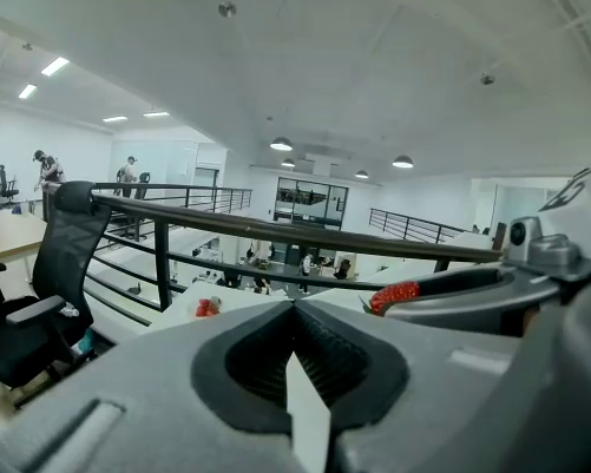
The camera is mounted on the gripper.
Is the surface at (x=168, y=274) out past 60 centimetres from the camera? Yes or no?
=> yes
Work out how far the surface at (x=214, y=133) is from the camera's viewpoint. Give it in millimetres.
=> 3427 millimetres
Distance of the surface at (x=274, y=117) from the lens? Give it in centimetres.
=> 442.5 centimetres
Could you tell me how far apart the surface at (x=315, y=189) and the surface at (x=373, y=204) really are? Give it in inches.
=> 105.4 inches
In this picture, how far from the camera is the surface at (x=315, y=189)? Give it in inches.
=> 281.8 inches
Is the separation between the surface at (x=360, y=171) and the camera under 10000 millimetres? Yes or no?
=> yes
